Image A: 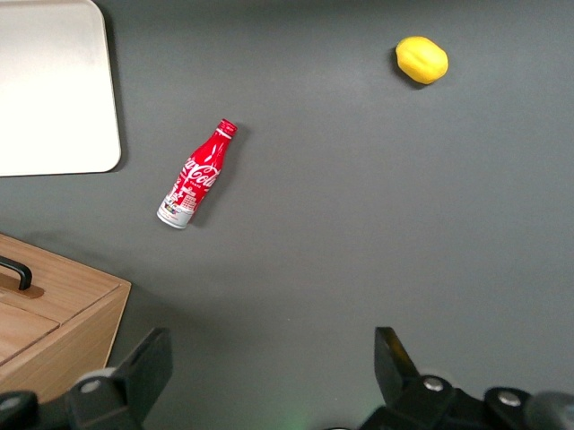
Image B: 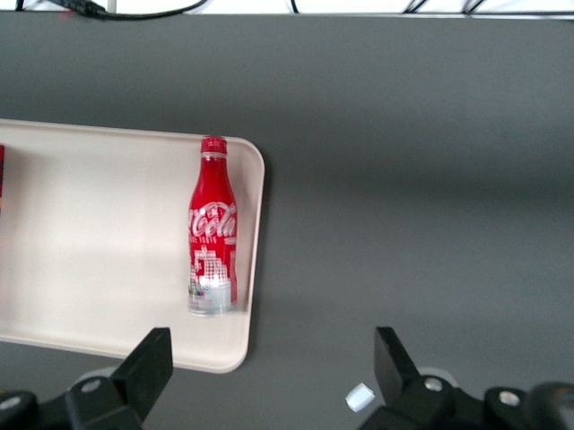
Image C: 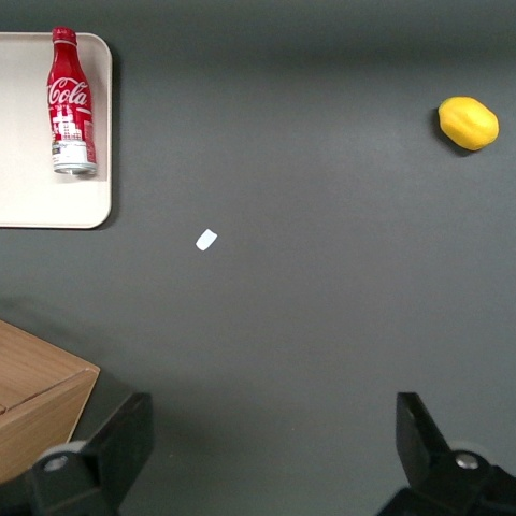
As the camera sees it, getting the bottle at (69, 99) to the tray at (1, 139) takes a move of 12 cm left, 4 cm down and 5 cm forward.
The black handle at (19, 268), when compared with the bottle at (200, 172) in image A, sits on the left.
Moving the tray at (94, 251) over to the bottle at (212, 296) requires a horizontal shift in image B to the right.
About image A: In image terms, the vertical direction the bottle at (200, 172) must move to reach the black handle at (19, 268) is down.
